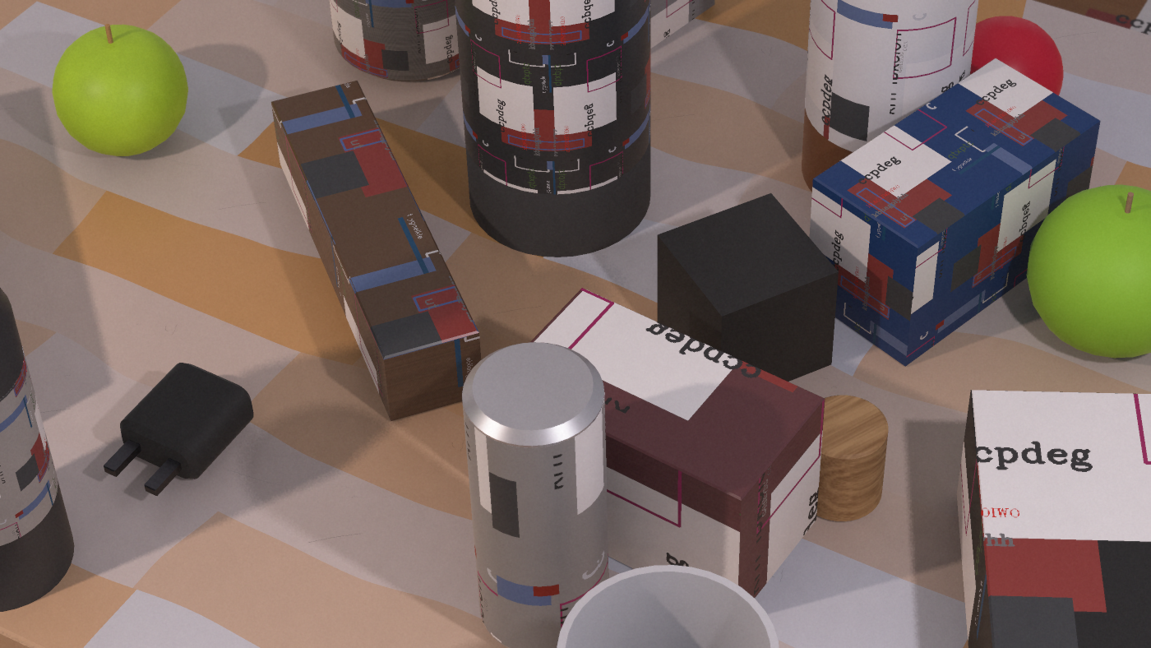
- Need depth of the box @ (695, 446) from the camera. (Unit: meters) A rough figure will do.
- 0.95 m.
- How far from the cube @ (751, 288) is the can @ (536, 488) (meters)? A rough figure will do.
- Roughly 0.18 m.
- So how far away from us is the cube @ (751, 288) in this picture (meters)? A rough figure will do.
- Estimated at 1.04 m.
- Compute the depth of the can @ (536, 488) in camera coordinates. (Unit: meters) A rough figure will do.
- 0.89 m from the camera.
- How far back from the lens is point (1023, 502) (meters)? A rough figure will do.
- 0.94 m, roughly.
- What's the z-distance of point (593, 607) from the camera (meters)? A rough figure will do.
- That's 0.87 m.
- Ranking point (41, 314) and point (692, 635) by distance from the camera, which comes out farther?
- Point (41, 314) is the more distant one.
- For the log: distance between the box @ (695, 446) and point (41, 314) (meters)? A rough figure will do.
- Approximately 0.35 m.
